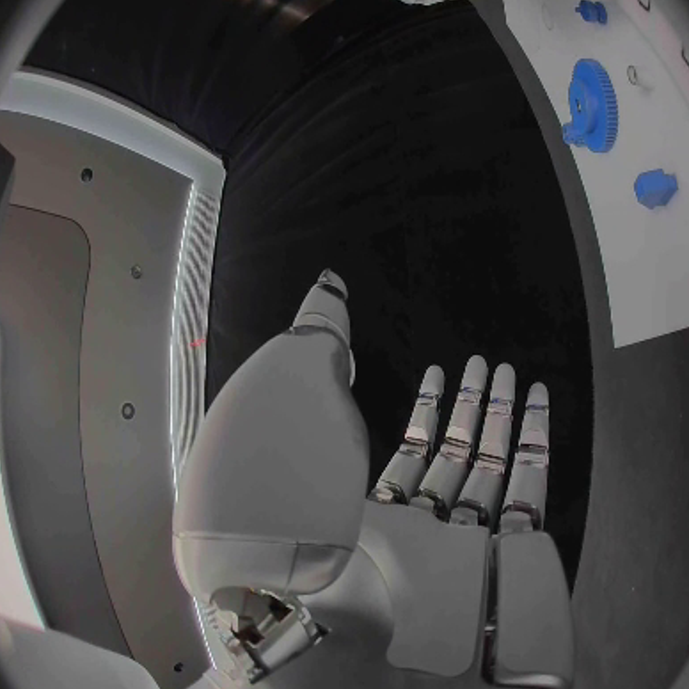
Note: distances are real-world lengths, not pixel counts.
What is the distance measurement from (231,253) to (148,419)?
2.935ft

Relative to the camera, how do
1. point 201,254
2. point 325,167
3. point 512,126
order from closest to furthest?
point 512,126
point 325,167
point 201,254

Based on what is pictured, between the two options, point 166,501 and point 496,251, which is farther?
point 166,501

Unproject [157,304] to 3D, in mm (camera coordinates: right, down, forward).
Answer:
(-1101, -201, 1173)

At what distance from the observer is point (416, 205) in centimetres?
63.2

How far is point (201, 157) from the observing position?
1.394m

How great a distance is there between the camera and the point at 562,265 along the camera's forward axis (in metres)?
0.391

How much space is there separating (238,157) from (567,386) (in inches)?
78.16

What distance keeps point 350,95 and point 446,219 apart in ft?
2.381

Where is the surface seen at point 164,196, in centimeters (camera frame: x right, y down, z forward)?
(-116.9, -77.5, 121.3)

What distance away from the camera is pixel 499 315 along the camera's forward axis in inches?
18.70

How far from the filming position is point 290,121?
1.110m

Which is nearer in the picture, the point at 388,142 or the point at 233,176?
the point at 388,142

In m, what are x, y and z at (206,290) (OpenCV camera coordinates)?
(-0.883, -0.286, 1.402)

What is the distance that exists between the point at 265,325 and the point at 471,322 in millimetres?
788

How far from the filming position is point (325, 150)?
89.6cm

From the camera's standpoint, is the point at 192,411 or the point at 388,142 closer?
the point at 388,142

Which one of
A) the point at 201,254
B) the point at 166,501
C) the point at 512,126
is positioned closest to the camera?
the point at 512,126

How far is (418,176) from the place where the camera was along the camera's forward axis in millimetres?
636

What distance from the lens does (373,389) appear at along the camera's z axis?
655 millimetres

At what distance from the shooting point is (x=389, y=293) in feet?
2.151

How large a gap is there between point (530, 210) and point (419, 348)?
398 mm

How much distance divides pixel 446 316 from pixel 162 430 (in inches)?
57.79
